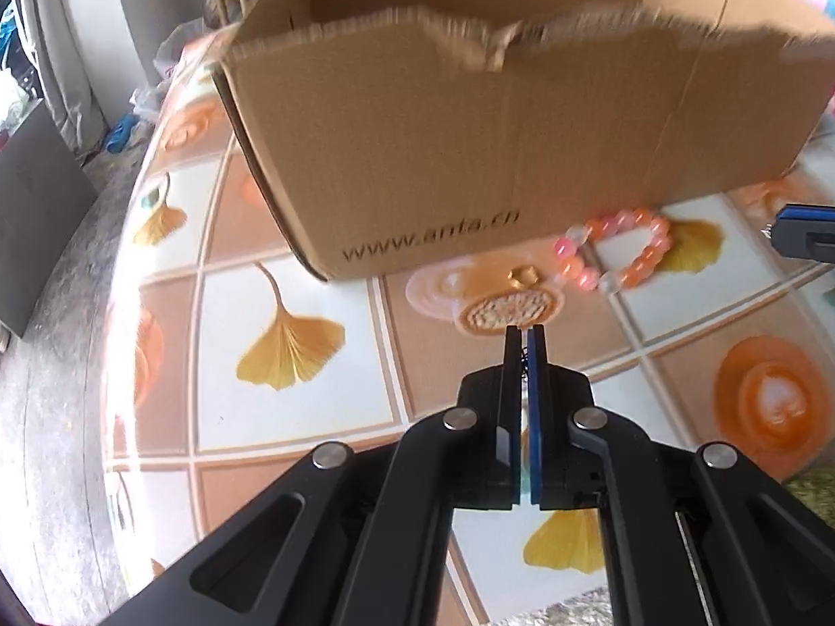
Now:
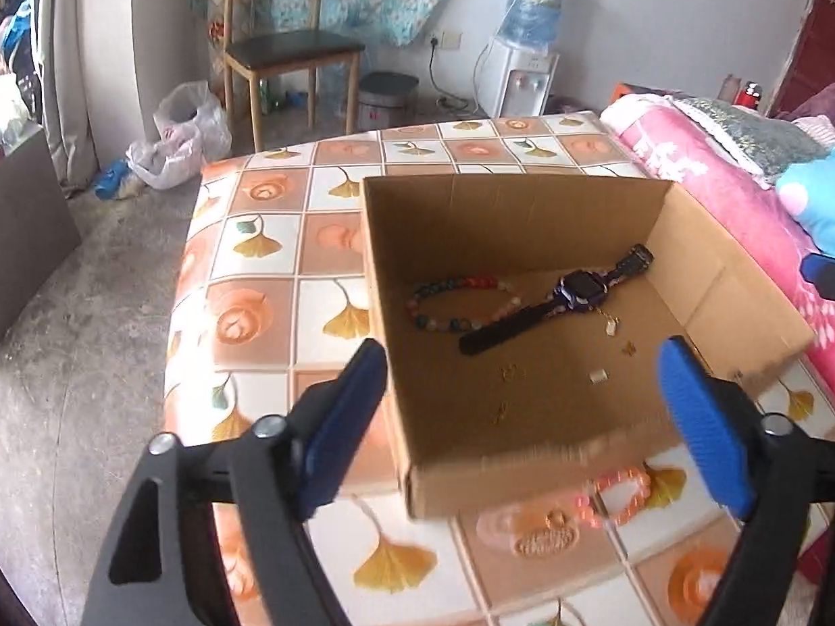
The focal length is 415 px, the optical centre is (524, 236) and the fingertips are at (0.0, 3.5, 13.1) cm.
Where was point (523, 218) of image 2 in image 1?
out of view
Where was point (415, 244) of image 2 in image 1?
[351, 1]
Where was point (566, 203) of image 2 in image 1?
out of view
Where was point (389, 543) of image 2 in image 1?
[288, 316]
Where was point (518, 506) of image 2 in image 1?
[470, 259]
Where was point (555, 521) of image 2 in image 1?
[523, 279]
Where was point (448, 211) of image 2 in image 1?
out of view
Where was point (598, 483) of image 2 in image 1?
[590, 227]
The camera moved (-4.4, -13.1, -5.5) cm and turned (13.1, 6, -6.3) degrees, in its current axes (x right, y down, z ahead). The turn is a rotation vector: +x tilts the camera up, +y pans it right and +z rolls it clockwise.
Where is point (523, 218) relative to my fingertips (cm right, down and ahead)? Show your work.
Match in image 1: out of view, so can't triangulate
Depth by eye: about 36.9 cm
Right of the camera = (x - centre x) * depth / focal length = (523 - 524) * 36.9 / 415 = -0.1 cm
Down from the camera = (y - centre y) * depth / focal length = (218 - 236) * 36.9 / 415 = -1.6 cm
From the fingertips = (right, down, depth) - fingertips = (-0.1, -1.6, 36.9) - (0.0, 3.5, 13.1) = (-0.1, -5.1, 23.8) cm
Would the fingertips close on that exact spot? no
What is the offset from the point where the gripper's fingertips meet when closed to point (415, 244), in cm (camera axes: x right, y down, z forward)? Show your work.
Match in image 1: (351, 1)
Lens distortion: too large to triangulate
Depth by eye: about 34.3 cm
Right of the camera: about -9.3 cm
Down from the camera: about 0.7 cm
From the fingertips = (right, down, depth) - fingertips = (-9.3, 0.7, 34.3) - (0.0, 3.5, 13.1) = (-9.3, -2.8, 21.2) cm
Would the fingertips close on that exact spot? no
